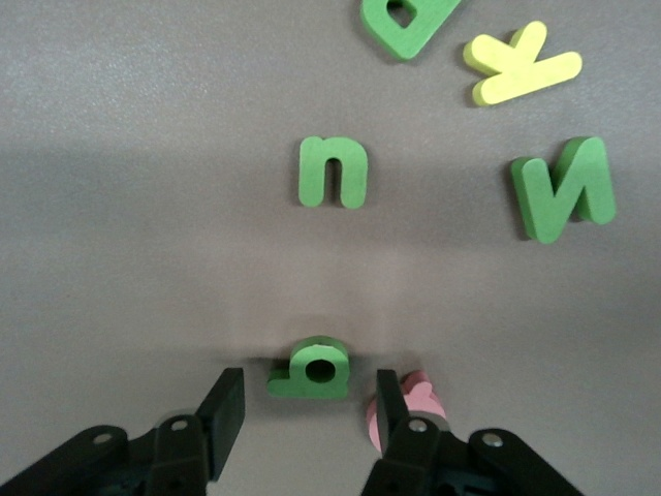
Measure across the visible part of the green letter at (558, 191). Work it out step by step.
Actual size ~ 3.1 cm
Edges: (520, 205), (608, 174)
Size in pixels = sqrt((608 - 520)**2 + (205 - 174)**2) = 93 px
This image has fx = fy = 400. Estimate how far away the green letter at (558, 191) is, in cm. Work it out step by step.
Depth = focal length * actual size / size in pixels = 400 * 3.1 / 93 = 13.3 cm
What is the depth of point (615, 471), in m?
0.18
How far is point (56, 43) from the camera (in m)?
0.13
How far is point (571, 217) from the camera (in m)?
0.15
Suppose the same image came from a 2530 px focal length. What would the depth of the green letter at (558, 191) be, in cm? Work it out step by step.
Depth = focal length * actual size / size in pixels = 2530 * 3.1 / 93 = 84.3 cm
